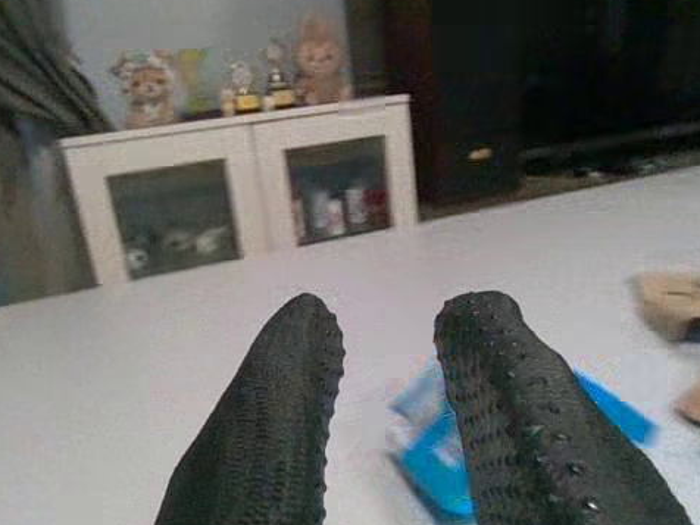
What's the range from the camera to point x=22, y=49 (metres)? 1.277 m
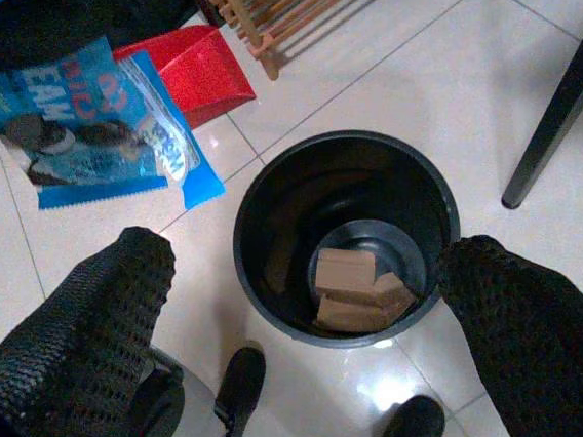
What's the range from the camera to point x=83, y=391 (metres)? 0.063 m
